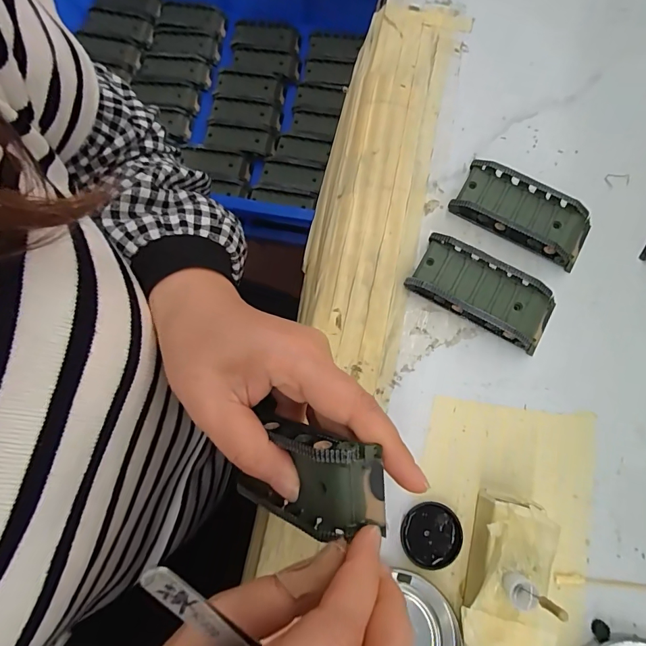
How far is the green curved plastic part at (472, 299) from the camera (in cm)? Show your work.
Endpoints: (422, 256), (547, 323)
Physical span ≈ 9.6 cm
Span in the image = √((547 − 422)² + (323 − 256)²) = 142 px
Focal length ≈ 410 px
Distance from the camera = focal length × physical span ÷ span in the image = 410 × 9.6 ÷ 142 = 27.7 cm
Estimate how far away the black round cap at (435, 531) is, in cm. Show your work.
Endpoints: (430, 501), (430, 570)
Physical span ≈ 4.2 cm
Span in the image = 570 − 501 = 69 px
Distance from the camera = focal length × physical span ÷ span in the image = 410 × 4.2 ÷ 69 = 25.0 cm
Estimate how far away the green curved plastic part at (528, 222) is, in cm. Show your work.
Endpoints: (464, 182), (583, 243)
Physical span ≈ 9.6 cm
Span in the image = √((583 − 464)² + (243 − 182)²) = 134 px
Distance from the camera = focal length × physical span ÷ span in the image = 410 × 9.6 ÷ 134 = 29.4 cm
